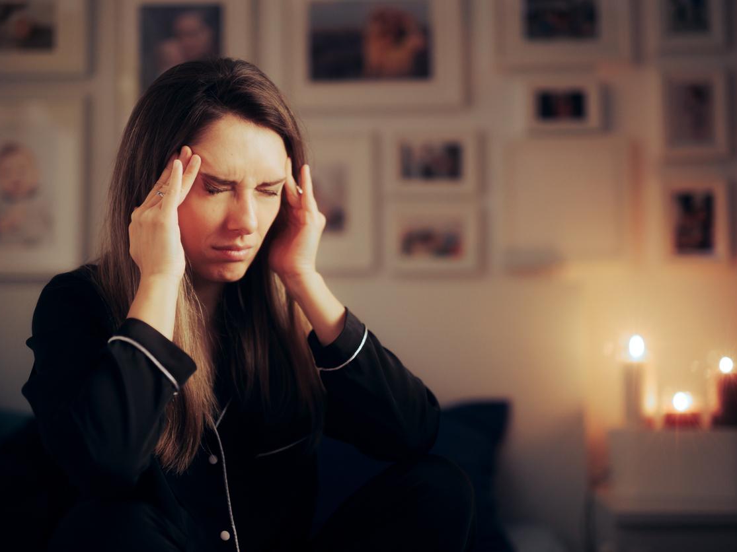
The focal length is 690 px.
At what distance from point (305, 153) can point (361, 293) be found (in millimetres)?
963

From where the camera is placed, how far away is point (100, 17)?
2415 mm

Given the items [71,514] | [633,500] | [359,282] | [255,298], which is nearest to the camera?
[71,514]

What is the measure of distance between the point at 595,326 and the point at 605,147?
1.98 ft

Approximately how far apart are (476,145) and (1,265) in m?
1.66

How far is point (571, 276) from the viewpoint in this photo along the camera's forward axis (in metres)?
2.32

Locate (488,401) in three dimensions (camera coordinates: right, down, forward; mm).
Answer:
(385, 402, 2210)

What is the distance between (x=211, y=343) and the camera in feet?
4.58

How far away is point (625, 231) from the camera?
229 centimetres

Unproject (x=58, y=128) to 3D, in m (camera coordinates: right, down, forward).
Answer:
(-1.05, -0.50, 2.36)

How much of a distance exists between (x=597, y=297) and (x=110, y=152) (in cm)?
172

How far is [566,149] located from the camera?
2.31 metres

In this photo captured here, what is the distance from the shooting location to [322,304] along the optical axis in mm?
1319

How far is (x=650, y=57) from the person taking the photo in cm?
234

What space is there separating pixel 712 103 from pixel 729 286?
62cm

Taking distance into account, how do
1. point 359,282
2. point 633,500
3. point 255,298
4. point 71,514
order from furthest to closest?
1. point 359,282
2. point 633,500
3. point 255,298
4. point 71,514

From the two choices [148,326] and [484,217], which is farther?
[484,217]

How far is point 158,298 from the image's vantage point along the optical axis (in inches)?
43.4

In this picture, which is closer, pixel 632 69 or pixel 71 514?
pixel 71 514

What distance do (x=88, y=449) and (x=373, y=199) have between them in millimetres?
1509

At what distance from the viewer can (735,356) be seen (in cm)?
226

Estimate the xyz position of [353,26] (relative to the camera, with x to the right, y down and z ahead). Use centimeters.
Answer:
(-5, -86, 238)
